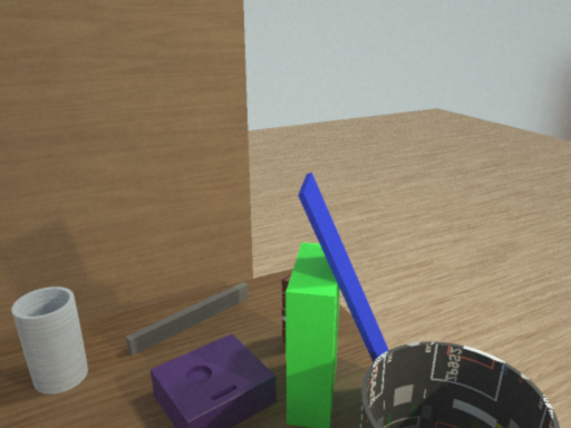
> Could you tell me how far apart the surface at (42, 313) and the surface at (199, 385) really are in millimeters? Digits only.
177
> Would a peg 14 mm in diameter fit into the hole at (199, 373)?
yes
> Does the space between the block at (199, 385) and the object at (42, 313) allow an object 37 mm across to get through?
yes
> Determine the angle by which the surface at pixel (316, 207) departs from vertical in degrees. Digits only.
23
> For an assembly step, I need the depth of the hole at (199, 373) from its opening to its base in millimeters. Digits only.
6
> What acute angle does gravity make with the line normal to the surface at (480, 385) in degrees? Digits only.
89
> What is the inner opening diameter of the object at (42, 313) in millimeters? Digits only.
45
